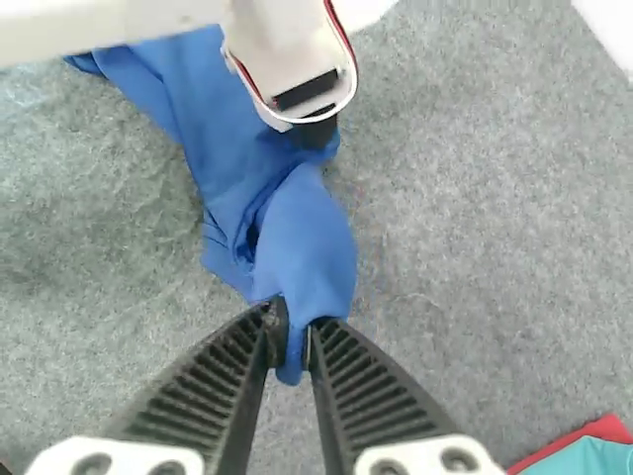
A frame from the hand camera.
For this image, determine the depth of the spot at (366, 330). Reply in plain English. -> It's about 12.8 inches away.
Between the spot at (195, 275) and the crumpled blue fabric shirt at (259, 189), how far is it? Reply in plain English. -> Estimated: 3.1 inches.
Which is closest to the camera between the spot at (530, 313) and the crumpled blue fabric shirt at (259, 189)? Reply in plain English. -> Going with the crumpled blue fabric shirt at (259, 189).
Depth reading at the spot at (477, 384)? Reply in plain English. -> The camera is 13.3 inches from the spot at (477, 384).
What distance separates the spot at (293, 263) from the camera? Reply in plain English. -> 5.5 inches or so.
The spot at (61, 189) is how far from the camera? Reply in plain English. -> Depth: 11.7 inches.
